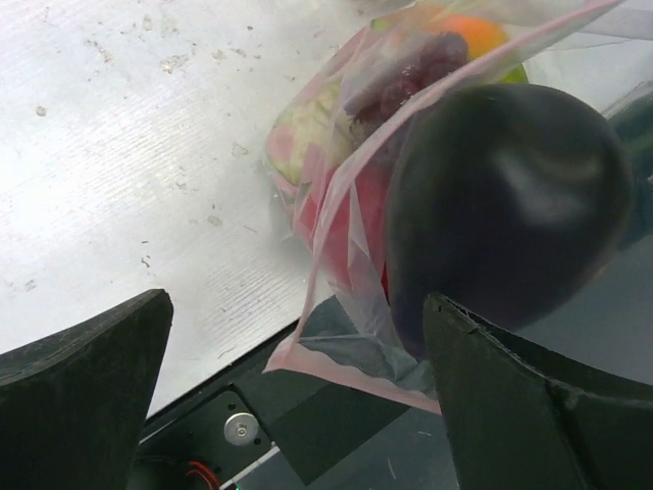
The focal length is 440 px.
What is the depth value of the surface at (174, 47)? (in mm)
About 330mm
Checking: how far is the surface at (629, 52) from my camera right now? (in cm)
About 45.2cm
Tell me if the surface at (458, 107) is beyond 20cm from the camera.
No
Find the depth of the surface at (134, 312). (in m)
About 0.116m
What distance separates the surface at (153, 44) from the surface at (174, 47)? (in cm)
About 1.5cm
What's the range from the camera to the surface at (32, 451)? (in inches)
About 2.9in
